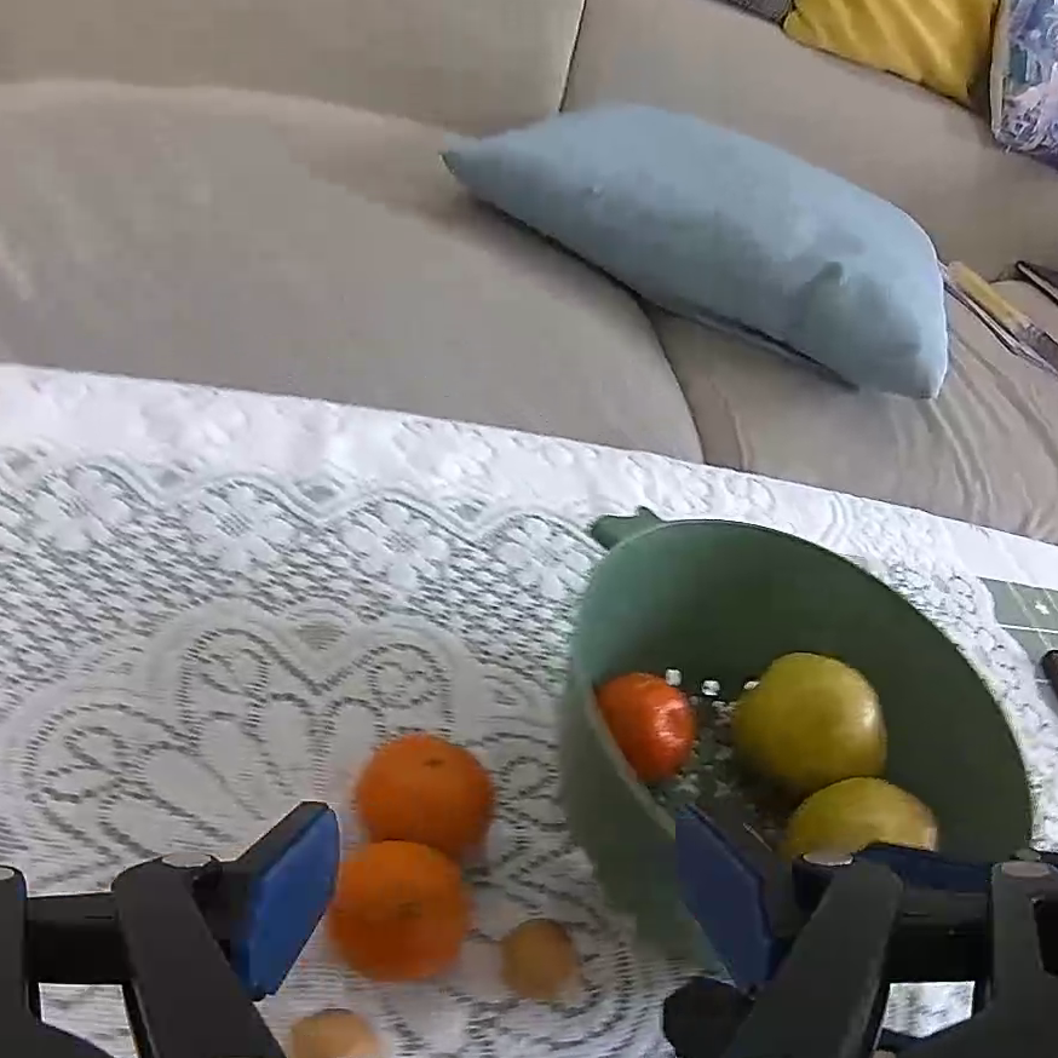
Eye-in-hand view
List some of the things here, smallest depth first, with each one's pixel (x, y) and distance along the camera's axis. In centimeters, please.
- orange fruit: [400, 910], 25.7 cm
- small brown ball: [540, 961], 27.5 cm
- orange fruit: [431, 791], 29.2 cm
- yellow-green fruit: [846, 817], 30.9 cm
- orange fruit: [651, 722], 34.1 cm
- yellow-green fruit: [811, 723], 34.7 cm
- blue pillow: [706, 222], 67.3 cm

